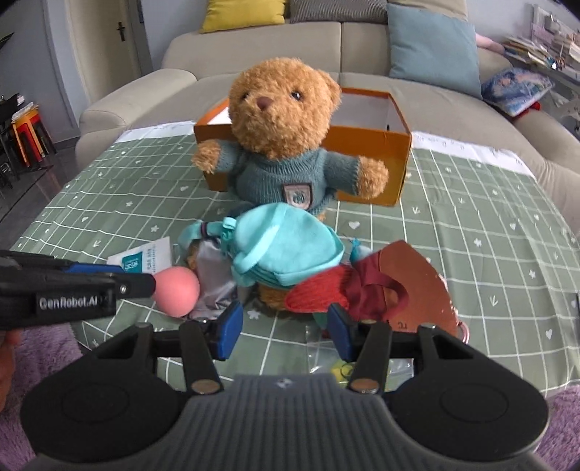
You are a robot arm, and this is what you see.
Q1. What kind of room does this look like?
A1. A living room

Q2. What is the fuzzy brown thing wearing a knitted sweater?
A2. A teddy bear

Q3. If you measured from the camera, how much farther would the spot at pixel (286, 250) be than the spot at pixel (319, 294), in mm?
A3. 34 mm

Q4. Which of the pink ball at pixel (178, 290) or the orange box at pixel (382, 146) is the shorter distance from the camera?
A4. the pink ball

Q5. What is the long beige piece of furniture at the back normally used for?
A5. It is used for sitting or lounging on.

